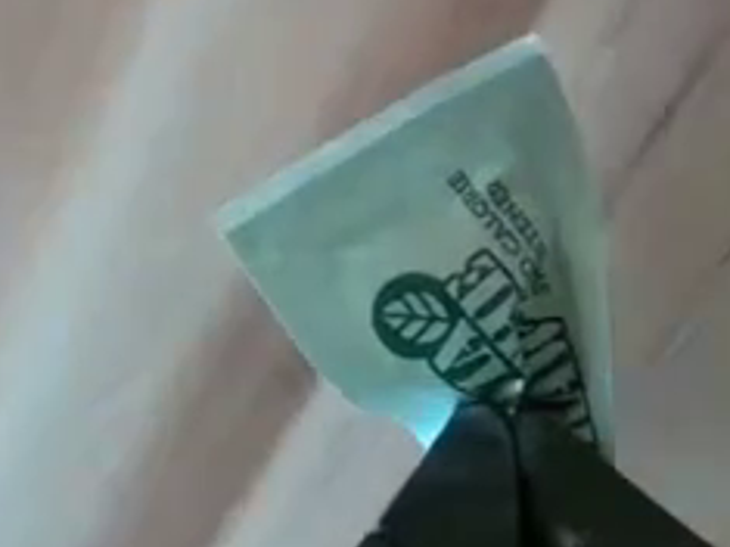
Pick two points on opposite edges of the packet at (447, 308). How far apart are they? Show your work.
True size ≈ 3.5 cm
Edges: (321, 378), (601, 224)
Apparent size = √((601 − 321)² + (378 − 224)²) = 320 px
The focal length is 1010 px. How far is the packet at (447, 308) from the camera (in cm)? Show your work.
Depth = focal length × true size ÷ apparent size = 1010 × 3.5 ÷ 320 = 11.0 cm
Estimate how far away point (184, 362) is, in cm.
13.3
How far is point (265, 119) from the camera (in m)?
0.120
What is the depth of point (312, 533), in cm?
13.4
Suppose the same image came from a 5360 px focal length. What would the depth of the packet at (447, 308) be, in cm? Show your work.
Depth = focal length × true size ÷ apparent size = 5360 × 3.5 ÷ 320 = 58.6 cm
